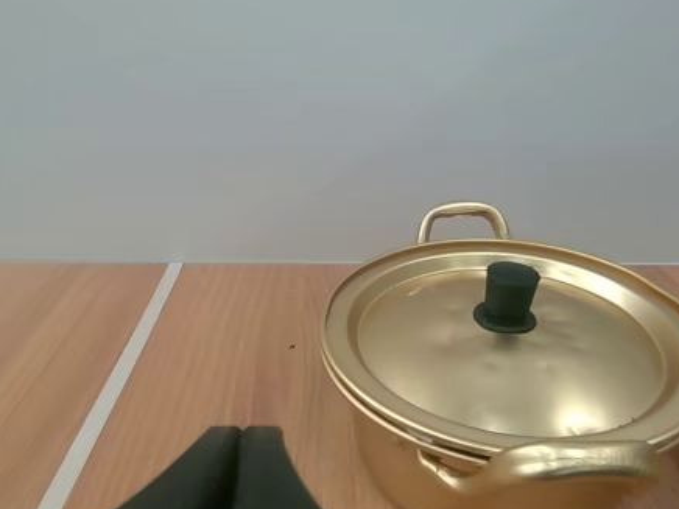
Operator: How far is the spot at 628,229 from me, looking through this camera? Give it in cm. Tell me briefly.
Robot: From where the picture was taken, the spot at 628,229 is about 48 cm away.
Operator: How far is the spot at 106,11 from me, looking through this camera? Give it in cm. Tell me briefly.
Robot: From where the picture was taken, the spot at 106,11 is about 41 cm away.
Operator: How far is the spot at 656,98 from me, looking through this camera? Give it in cm. Tell me briefly.
Robot: From where the picture was taken, the spot at 656,98 is about 43 cm away.
